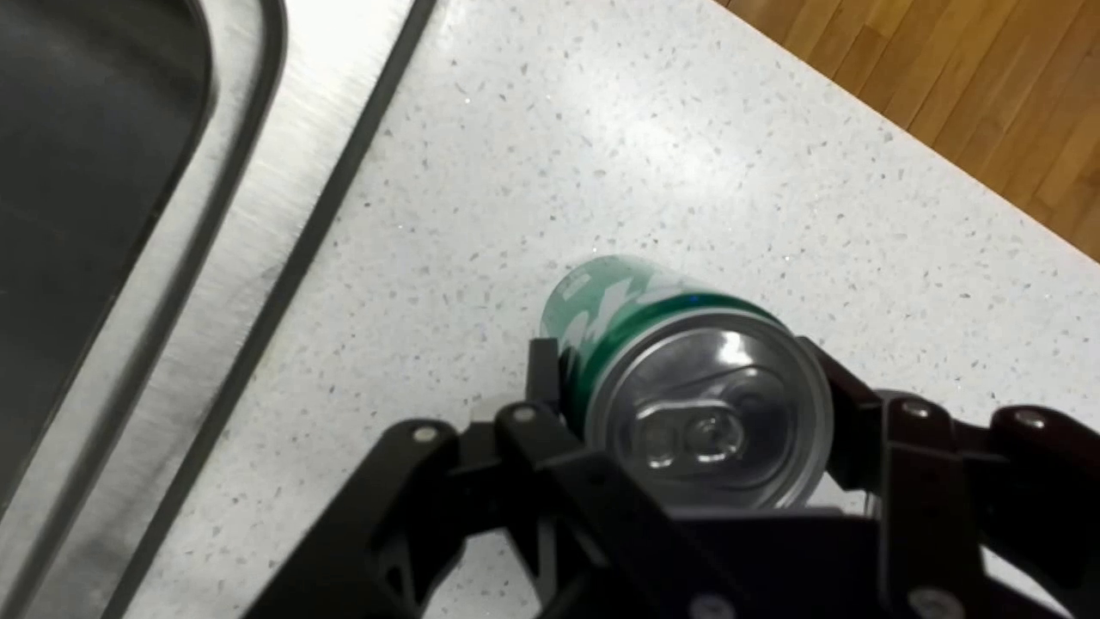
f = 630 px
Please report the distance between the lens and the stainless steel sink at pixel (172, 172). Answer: 21.2 cm.
